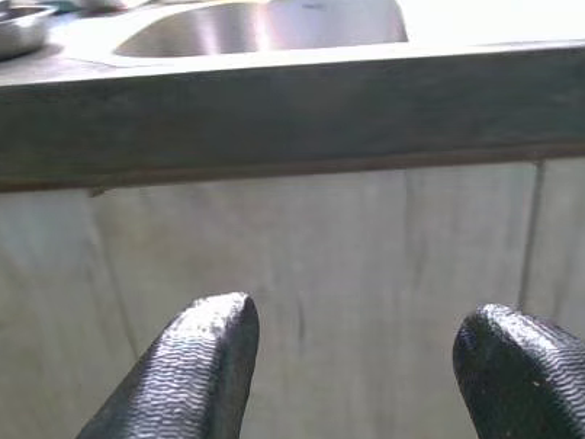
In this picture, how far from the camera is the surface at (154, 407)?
about 6.4 centimeters
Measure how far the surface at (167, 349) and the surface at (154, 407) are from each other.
about 1.1 centimeters
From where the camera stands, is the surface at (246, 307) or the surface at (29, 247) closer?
the surface at (246, 307)
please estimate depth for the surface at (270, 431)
about 62.9 centimeters
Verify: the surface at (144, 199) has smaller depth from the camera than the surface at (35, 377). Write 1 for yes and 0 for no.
1
